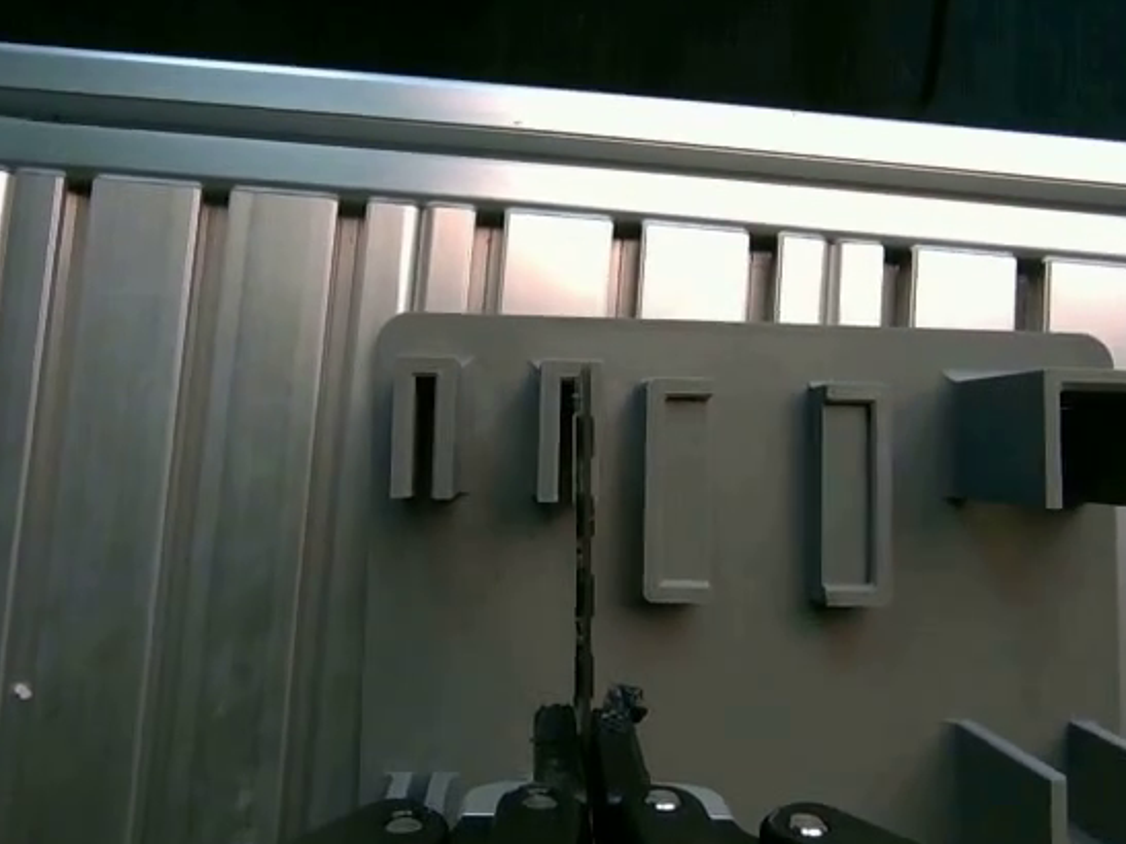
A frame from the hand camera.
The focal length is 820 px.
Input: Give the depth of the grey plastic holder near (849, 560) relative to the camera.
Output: 0.214m
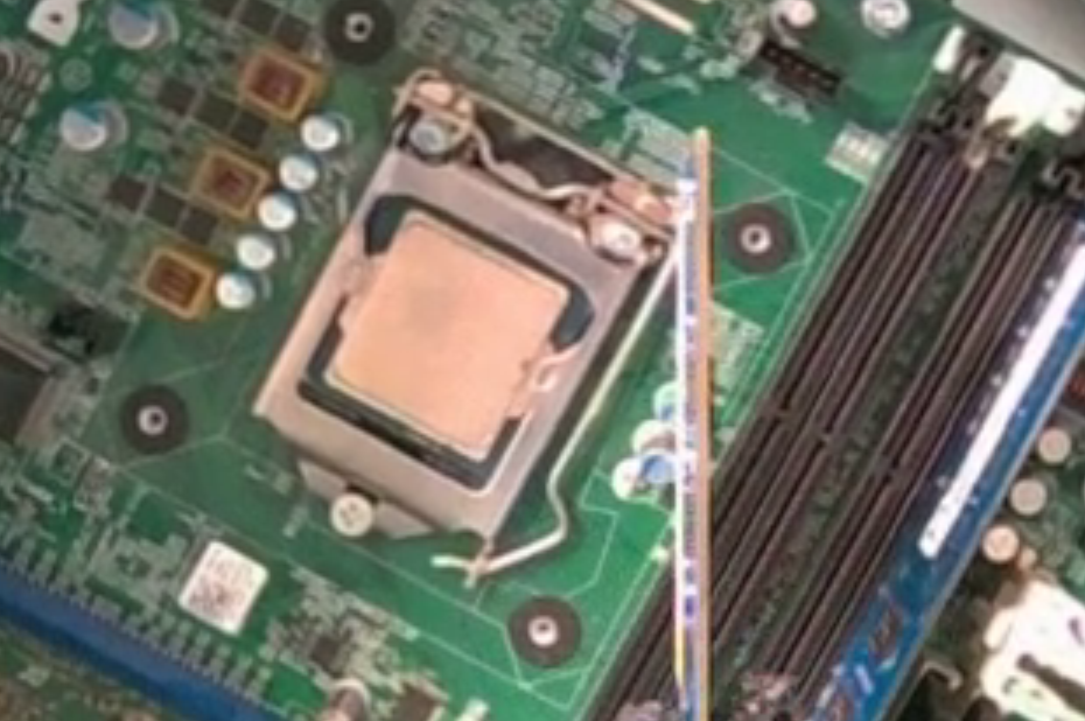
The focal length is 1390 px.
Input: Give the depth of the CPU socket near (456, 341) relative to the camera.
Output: 0.228m
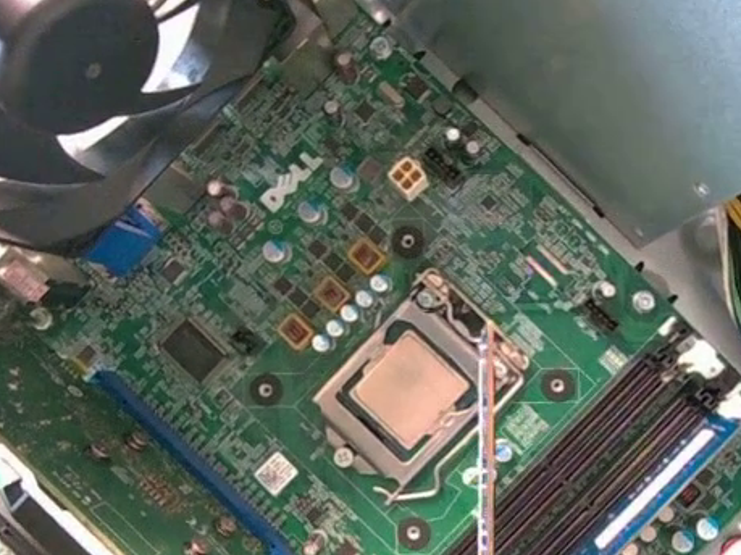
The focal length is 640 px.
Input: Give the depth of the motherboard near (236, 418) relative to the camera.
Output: 0.235m
